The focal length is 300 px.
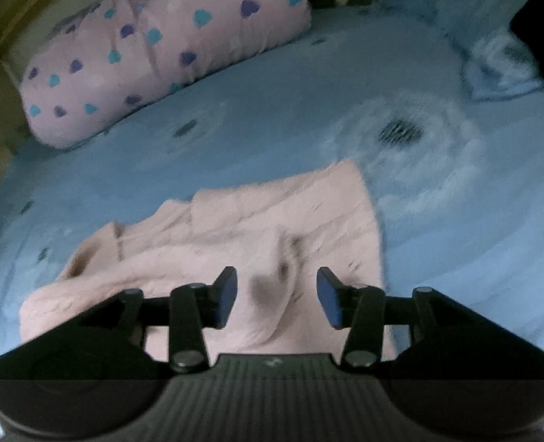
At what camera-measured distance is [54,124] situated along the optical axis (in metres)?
0.65

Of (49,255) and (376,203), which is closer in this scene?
(376,203)

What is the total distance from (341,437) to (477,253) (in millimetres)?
197

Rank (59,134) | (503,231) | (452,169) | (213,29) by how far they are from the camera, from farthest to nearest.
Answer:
(59,134)
(213,29)
(452,169)
(503,231)

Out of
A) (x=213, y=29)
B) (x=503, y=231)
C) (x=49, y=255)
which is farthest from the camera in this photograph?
(x=213, y=29)

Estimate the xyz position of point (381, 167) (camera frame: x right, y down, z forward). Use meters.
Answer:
(0.105, -0.051, 0.267)

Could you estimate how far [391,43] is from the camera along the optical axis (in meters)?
0.45

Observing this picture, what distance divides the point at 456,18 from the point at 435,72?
187mm

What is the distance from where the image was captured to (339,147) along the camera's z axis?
30.9 cm

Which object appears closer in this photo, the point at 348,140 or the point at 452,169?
the point at 452,169

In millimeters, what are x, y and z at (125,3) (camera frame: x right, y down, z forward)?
(-383, -552, 531)

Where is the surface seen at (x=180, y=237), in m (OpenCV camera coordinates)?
(-0.098, 0.018, 0.304)

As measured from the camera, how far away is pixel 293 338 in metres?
0.18

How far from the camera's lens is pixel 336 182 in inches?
10.00

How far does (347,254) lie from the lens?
21.2 centimetres

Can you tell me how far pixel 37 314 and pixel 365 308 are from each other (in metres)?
0.38

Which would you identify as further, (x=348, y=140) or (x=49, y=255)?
(x=49, y=255)

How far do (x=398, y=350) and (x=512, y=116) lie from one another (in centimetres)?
28.5

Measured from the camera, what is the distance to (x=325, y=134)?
0.33m

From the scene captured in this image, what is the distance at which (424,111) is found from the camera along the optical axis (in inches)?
11.49

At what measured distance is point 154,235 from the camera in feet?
1.07

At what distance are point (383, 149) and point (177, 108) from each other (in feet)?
1.65

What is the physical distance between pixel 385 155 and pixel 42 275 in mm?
542
